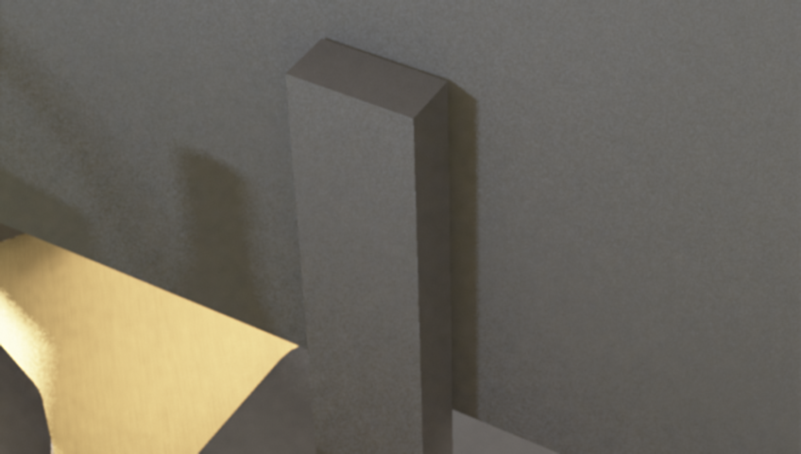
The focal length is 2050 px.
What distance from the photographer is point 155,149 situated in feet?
2.871

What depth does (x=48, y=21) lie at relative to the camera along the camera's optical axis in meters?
0.860

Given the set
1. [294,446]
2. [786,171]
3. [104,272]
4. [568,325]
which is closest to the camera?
[786,171]

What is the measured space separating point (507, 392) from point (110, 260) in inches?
8.19

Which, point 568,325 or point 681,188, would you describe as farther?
point 568,325

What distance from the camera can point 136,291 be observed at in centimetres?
108.3

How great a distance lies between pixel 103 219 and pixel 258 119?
0.132m

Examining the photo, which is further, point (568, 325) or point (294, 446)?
point (294, 446)

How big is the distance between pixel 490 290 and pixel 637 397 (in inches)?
2.81

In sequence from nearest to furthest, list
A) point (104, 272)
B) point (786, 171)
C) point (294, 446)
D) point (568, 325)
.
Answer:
point (786, 171) → point (568, 325) → point (294, 446) → point (104, 272)

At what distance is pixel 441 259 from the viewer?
807 millimetres

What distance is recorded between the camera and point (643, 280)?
0.766 metres

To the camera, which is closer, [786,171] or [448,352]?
[786,171]

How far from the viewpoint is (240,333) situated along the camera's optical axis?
41.63 inches

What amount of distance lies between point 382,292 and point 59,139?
0.608ft

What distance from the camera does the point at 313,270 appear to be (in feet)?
2.702

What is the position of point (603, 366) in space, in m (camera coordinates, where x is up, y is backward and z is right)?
(-0.055, -0.807, 0.080)

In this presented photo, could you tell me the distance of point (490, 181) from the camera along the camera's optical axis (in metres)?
0.777

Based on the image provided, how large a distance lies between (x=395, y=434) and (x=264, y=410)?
0.155 meters

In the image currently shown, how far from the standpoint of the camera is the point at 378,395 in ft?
2.793

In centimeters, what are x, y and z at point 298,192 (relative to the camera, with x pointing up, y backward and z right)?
(1.3, -79.9, -4.0)

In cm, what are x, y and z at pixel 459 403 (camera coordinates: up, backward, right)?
(-7.5, -87.0, 2.5)

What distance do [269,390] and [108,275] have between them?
13.3 centimetres
